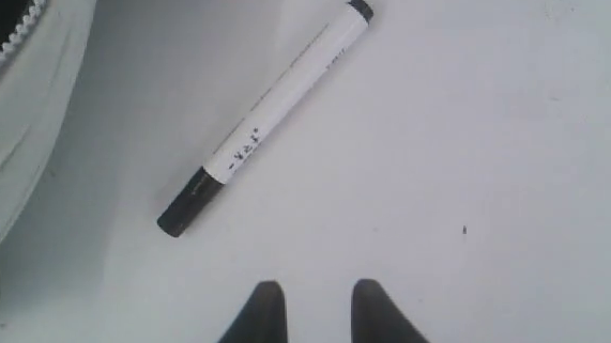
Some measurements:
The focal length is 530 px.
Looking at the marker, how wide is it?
~14 mm

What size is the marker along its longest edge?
~138 mm

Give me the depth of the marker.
~239 mm

